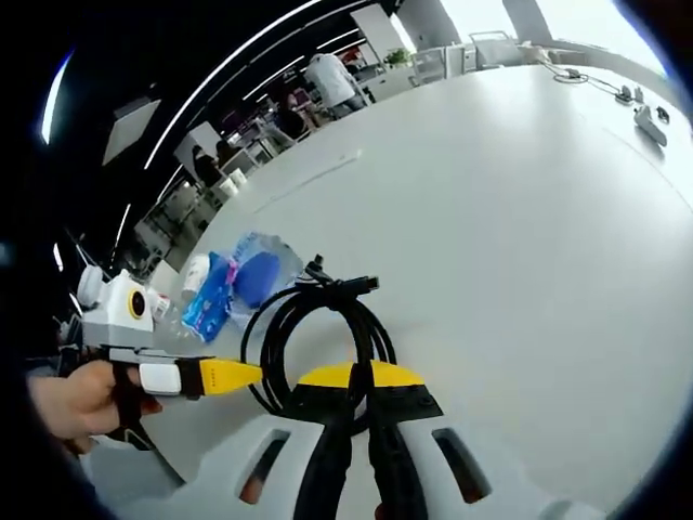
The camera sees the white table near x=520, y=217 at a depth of 0.160 metres.
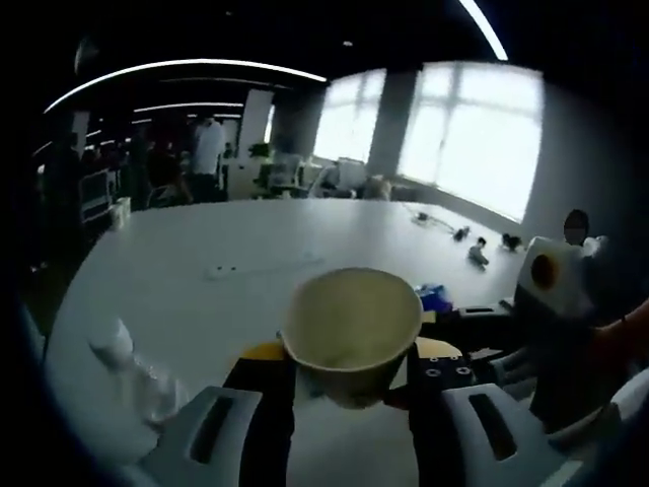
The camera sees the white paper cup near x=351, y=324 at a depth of 0.128 metres.
